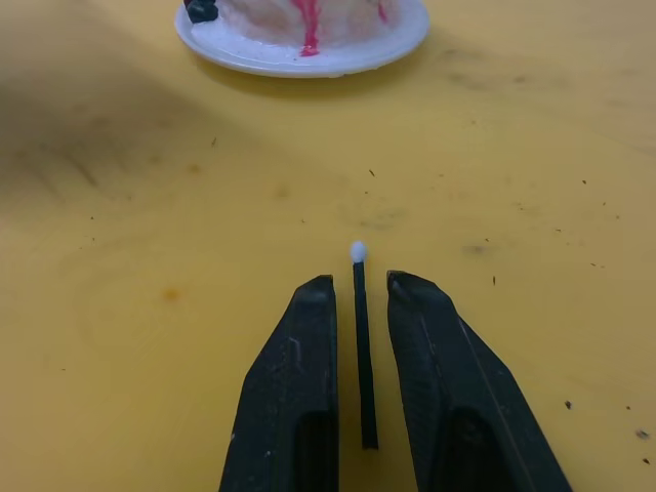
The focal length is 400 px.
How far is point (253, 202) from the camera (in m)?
0.13
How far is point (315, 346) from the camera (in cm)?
7.1
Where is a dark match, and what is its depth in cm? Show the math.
Position in the image: (362, 349)
Opposite edges: (357, 241), (370, 448)
Size in pixels = √((370 − 357)² + (448 − 241)²) = 207 px
Actual size ≈ 5.6 cm
Depth = focal length × actual size ÷ size in pixels = 400 × 5.6 ÷ 207 = 10.8 cm
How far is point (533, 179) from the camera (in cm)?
14.7
